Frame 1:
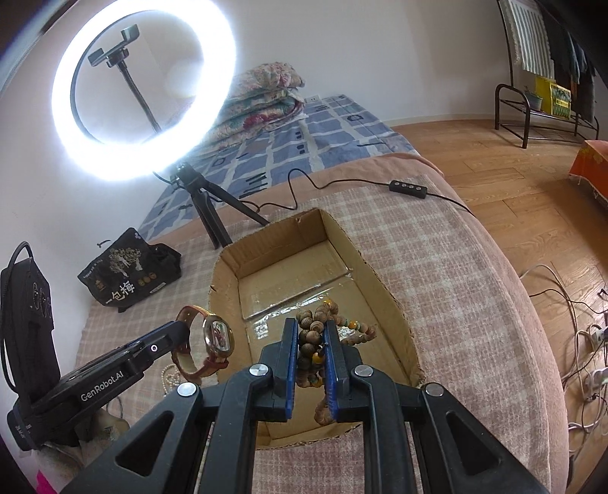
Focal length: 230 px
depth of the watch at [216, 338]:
16 centimeters
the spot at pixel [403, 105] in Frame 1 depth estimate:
123 centimeters
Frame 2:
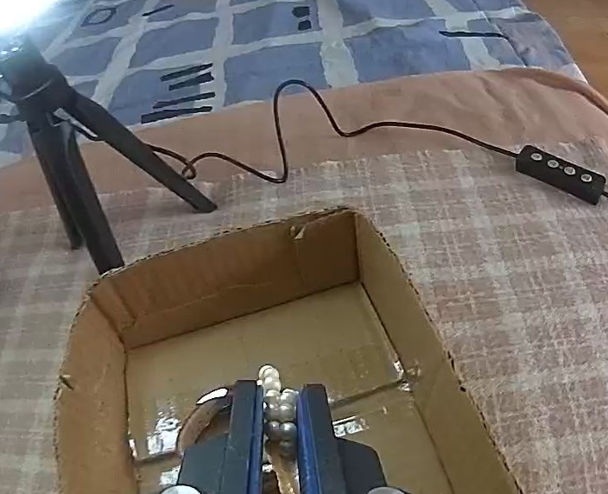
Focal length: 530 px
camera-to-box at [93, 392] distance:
26 centimeters
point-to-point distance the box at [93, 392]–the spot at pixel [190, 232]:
16 centimeters
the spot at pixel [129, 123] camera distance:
55 centimeters
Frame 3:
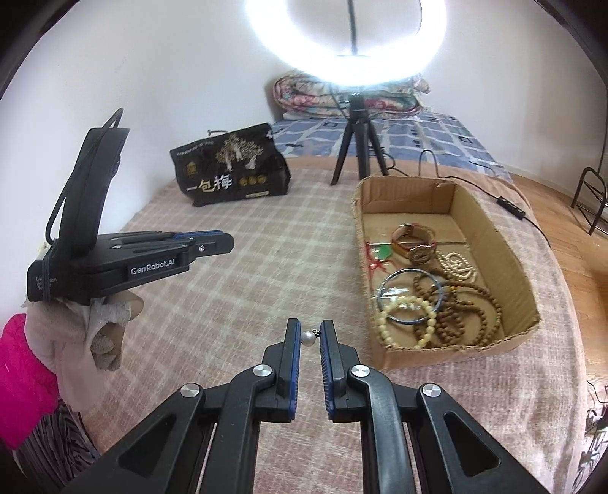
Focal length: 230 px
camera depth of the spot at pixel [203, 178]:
43 centimeters
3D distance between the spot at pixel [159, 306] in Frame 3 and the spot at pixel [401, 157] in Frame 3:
64 centimeters
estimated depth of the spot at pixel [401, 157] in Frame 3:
55 centimeters
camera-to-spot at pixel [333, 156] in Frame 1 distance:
57 centimeters
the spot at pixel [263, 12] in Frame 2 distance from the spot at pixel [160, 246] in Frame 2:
45 centimeters
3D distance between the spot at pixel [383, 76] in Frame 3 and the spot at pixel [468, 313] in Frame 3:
32 centimeters
